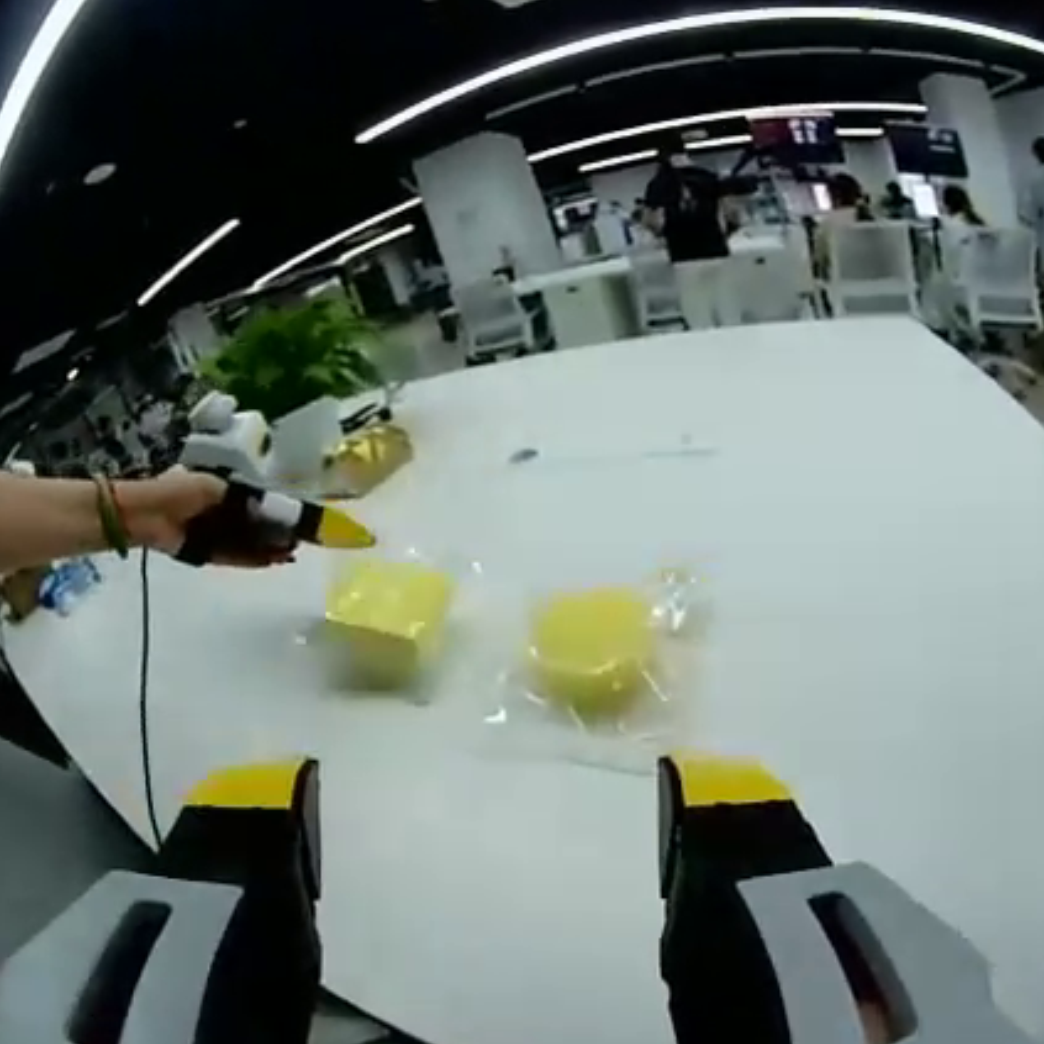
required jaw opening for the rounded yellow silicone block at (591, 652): 7.5 cm
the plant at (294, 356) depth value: 81.6 cm
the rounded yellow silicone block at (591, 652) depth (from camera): 30.1 cm
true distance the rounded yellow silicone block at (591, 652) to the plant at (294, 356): 75.0 cm
